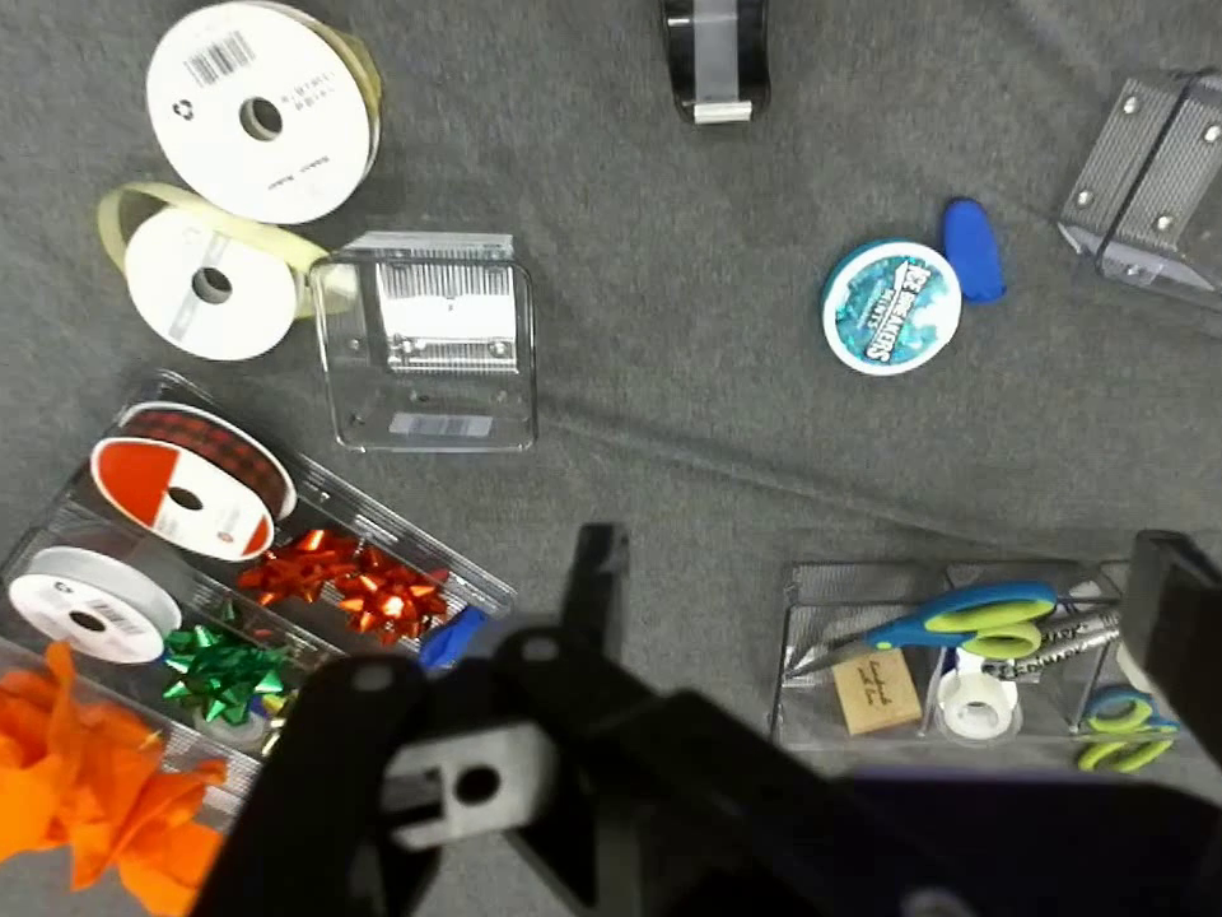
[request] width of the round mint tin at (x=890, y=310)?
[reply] 3.0 inches
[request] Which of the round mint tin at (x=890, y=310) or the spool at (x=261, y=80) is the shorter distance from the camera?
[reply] The spool
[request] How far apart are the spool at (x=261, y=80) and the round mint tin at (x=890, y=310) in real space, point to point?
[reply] 13.1 inches
